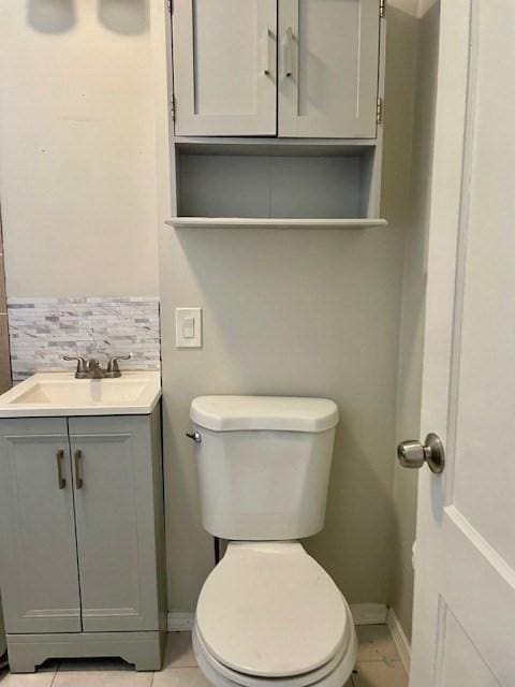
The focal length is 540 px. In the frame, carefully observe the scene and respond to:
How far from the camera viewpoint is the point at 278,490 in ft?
5.24

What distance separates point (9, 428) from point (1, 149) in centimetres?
92

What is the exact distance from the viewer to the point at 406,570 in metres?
1.72

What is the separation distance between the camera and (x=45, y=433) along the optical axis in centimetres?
154

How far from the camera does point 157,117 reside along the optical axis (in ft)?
5.47

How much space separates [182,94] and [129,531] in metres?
1.25

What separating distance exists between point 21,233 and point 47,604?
1.20 m

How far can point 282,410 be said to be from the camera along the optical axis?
160 cm

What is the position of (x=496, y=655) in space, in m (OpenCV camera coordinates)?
(0.30, 0.39, 0.67)

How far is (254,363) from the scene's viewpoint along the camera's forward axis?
5.82 ft

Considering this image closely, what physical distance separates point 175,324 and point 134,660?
106 centimetres

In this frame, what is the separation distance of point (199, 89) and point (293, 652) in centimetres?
137

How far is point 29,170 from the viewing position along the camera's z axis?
1776 millimetres

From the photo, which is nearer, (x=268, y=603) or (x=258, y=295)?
(x=268, y=603)

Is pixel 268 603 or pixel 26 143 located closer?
pixel 268 603

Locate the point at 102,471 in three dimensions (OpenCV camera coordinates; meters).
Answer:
(-0.46, 0.38, 1.58)

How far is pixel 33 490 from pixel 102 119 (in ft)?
3.90

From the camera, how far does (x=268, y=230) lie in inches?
66.9

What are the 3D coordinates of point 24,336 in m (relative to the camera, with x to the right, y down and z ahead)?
(-0.81, -0.02, 1.86)

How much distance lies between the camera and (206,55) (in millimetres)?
1398
